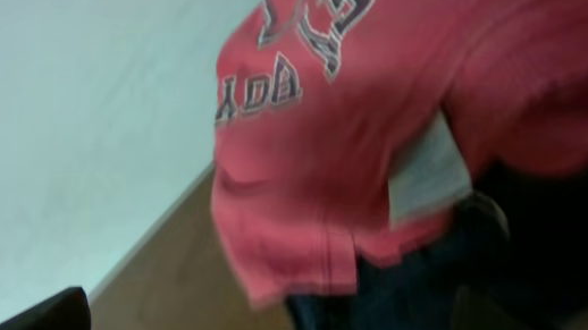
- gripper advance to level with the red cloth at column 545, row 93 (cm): 6.2
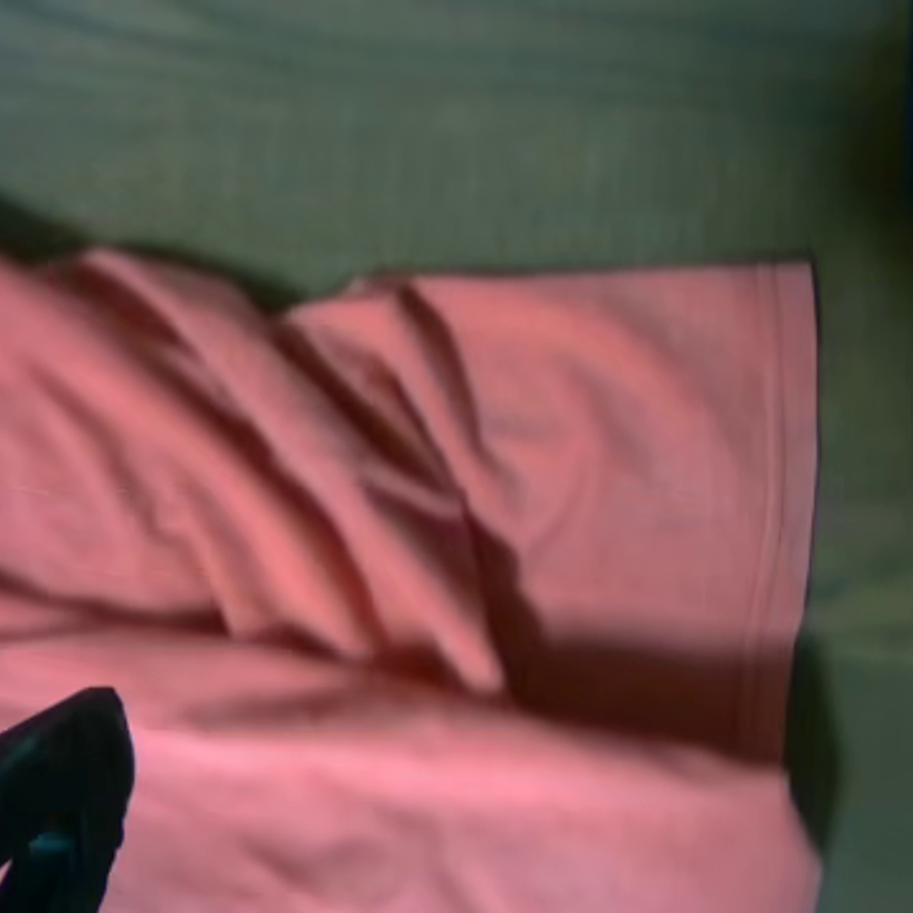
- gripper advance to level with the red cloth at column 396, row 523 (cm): 17.2
